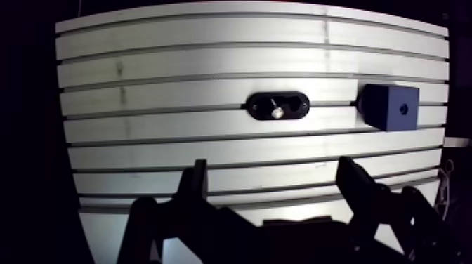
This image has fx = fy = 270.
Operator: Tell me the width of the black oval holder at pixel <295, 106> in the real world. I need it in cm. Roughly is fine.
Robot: The real width of the black oval holder at pixel <295, 106> is roughly 4 cm.
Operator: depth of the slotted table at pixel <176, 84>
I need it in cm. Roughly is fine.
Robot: From where the picture was taken, the slotted table at pixel <176, 84> is about 42 cm away.
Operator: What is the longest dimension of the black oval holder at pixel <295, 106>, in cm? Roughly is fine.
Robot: The overall length of the black oval holder at pixel <295, 106> works out to 11 cm.
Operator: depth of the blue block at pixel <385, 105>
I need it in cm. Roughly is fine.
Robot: The blue block at pixel <385, 105> lies at roughly 38 cm from the camera.
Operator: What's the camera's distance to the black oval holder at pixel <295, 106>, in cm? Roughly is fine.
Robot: In this image, the depth of the black oval holder at pixel <295, 106> is roughly 42 cm.
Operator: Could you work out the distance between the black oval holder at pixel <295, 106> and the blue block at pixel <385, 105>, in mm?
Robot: distance from the black oval holder at pixel <295, 106> to the blue block at pixel <385, 105> is roughly 154 mm
